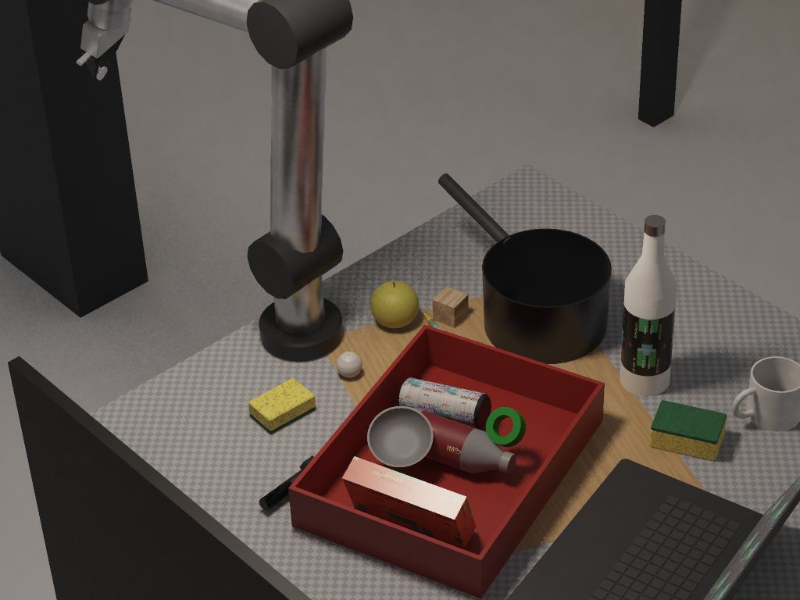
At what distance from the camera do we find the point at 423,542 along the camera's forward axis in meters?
2.607

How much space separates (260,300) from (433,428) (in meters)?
1.829

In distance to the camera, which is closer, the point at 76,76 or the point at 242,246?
the point at 76,76

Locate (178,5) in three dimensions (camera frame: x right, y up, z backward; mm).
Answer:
(-318, 424, -2781)

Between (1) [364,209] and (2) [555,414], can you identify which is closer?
(2) [555,414]

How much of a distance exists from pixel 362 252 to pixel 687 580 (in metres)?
2.197

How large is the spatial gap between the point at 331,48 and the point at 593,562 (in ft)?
9.938

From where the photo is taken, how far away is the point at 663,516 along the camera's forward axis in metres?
2.708

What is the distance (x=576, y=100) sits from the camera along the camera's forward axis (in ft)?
17.058

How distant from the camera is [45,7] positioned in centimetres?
404.5

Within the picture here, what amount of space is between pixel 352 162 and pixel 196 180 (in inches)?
15.94

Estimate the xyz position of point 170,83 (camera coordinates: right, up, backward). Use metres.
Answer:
(-0.631, 0.595, -5.324)

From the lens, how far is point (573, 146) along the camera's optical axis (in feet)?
16.501

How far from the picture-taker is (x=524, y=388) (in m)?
2.919

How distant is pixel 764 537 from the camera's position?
2437 millimetres

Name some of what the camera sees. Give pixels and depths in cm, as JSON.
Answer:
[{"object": "pot", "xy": [541, 282], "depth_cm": 313.1}, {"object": "can", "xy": [446, 401], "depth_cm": 284.1}]

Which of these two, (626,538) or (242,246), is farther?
(242,246)

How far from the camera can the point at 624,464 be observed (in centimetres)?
279.4
